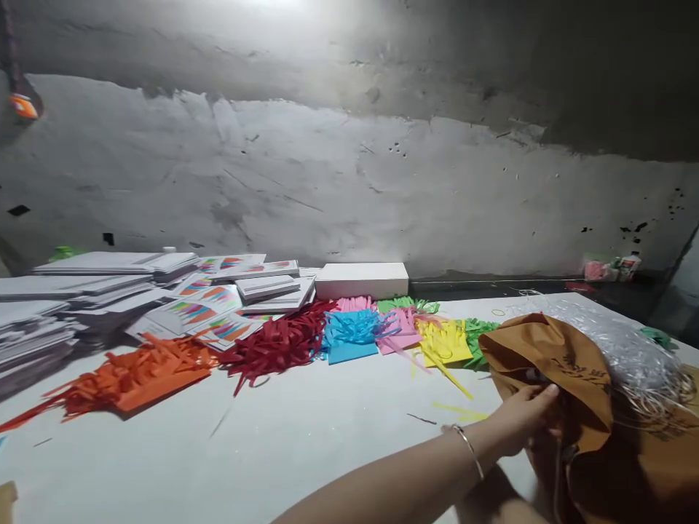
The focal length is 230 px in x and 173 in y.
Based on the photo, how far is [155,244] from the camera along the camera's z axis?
1.287m

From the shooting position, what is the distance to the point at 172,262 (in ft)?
3.422

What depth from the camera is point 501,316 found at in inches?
28.15

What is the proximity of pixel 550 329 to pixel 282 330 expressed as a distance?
67.0cm

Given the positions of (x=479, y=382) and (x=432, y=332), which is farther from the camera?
(x=432, y=332)

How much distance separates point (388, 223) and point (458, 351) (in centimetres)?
73.2

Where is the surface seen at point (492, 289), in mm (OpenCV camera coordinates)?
(656, 179, 941)

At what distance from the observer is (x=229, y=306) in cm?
90.0

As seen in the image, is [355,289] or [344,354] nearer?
[344,354]

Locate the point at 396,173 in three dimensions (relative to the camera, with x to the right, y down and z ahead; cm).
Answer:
(18.6, -48.0, 93.0)

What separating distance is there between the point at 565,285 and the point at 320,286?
4.079 feet

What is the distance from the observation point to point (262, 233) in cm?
115.5

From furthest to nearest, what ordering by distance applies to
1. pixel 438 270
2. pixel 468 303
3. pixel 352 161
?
1. pixel 438 270
2. pixel 352 161
3. pixel 468 303

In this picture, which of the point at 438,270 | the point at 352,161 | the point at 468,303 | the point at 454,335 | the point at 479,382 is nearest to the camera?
the point at 479,382

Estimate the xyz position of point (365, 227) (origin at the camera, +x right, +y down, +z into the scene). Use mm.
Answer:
(75, -204, 1061)

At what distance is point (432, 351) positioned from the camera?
566mm

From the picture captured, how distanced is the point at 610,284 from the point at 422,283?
3.676ft

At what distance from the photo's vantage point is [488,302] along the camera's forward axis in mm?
834

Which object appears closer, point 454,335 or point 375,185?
point 454,335

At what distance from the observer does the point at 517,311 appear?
2.225 ft

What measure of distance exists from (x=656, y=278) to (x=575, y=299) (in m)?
0.894

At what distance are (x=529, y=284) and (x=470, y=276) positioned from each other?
13.51 inches

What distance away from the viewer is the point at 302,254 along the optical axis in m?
1.169
